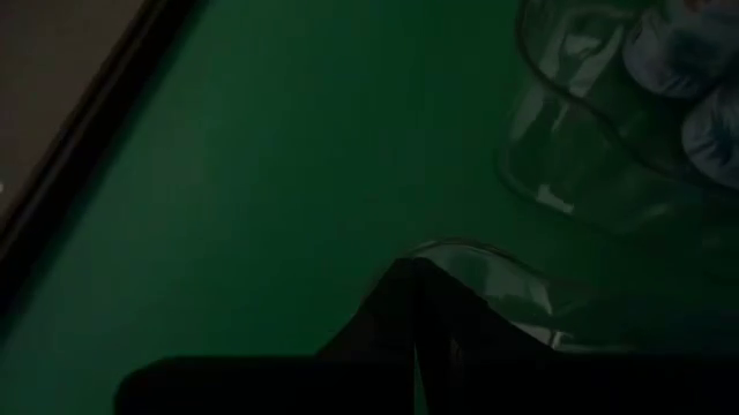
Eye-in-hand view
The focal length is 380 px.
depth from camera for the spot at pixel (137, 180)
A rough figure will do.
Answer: about 255 millimetres
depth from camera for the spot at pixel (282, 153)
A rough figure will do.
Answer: about 245 millimetres
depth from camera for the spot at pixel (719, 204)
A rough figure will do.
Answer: about 198 millimetres
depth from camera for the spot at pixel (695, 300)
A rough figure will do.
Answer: about 187 millimetres
